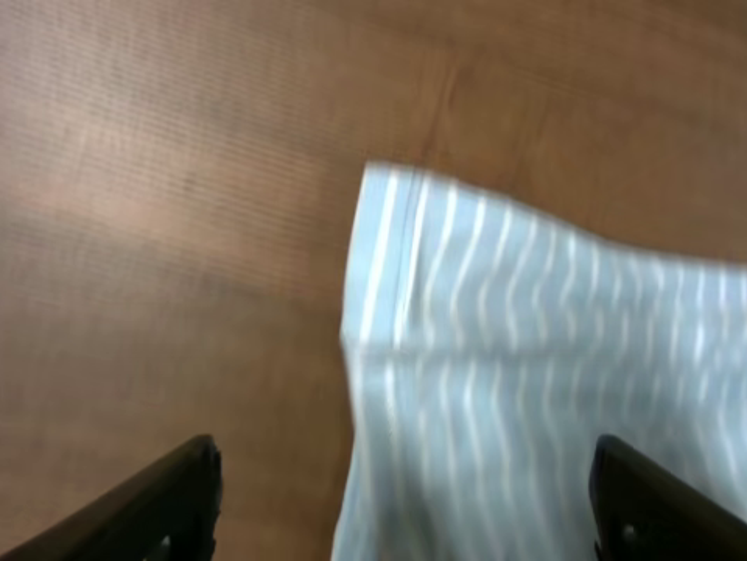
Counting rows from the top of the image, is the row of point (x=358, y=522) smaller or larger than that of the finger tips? larger
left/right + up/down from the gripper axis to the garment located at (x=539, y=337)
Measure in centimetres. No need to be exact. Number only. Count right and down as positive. [5, 3]
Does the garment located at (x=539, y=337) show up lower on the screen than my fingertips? no
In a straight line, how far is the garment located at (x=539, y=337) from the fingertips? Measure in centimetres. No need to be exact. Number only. 11
